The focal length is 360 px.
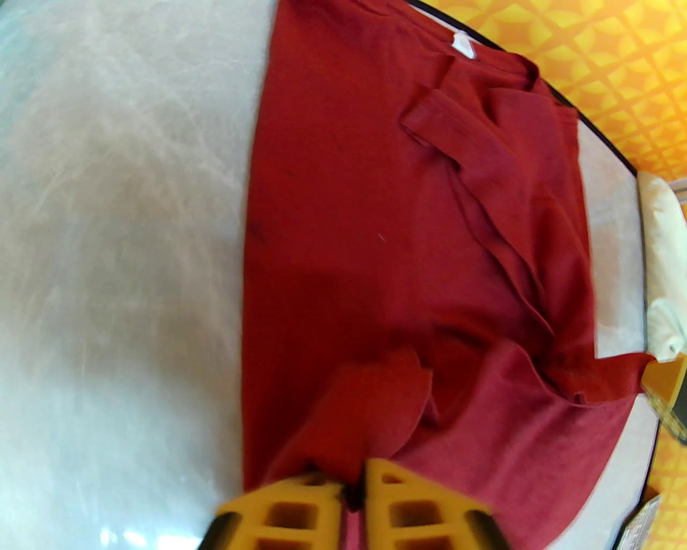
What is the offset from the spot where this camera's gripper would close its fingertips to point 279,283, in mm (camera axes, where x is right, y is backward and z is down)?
(-22, -63, -46)

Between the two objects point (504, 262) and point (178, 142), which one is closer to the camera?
point (178, 142)

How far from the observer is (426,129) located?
7.44 inches

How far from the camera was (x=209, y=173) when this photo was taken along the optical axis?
0.481 feet

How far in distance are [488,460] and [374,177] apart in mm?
171

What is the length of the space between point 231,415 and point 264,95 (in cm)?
15.2

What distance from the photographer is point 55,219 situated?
0.11m

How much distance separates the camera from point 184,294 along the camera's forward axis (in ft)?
0.46

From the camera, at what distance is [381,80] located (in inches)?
7.36

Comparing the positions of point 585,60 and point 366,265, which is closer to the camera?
point 366,265

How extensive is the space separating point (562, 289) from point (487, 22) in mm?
252

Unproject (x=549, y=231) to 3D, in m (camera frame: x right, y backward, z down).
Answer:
(0.138, -0.206, -0.035)

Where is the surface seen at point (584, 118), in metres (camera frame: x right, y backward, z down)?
(0.311, -0.335, -0.213)

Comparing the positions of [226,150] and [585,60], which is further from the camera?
[585,60]

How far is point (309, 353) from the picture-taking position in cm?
15.6

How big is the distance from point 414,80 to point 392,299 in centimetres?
13.9

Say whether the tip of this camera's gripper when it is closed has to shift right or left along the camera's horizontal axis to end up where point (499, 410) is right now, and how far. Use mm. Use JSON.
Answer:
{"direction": "right", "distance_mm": 95}

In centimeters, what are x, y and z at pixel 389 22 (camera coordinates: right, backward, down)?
(3.3, -18.9, -17.6)

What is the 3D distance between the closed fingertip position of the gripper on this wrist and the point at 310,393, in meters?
0.06

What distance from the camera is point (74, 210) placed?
0.12 meters

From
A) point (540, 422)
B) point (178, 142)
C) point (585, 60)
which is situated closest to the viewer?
point (178, 142)

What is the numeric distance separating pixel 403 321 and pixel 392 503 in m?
0.12

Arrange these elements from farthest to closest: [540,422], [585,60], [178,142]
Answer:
[585,60] > [540,422] > [178,142]

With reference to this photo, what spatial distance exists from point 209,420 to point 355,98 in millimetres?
177

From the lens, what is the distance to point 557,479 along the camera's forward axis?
198 millimetres

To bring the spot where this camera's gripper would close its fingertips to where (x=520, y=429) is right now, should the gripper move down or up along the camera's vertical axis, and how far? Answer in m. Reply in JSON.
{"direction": "down", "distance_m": 0.041}

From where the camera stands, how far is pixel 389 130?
184mm
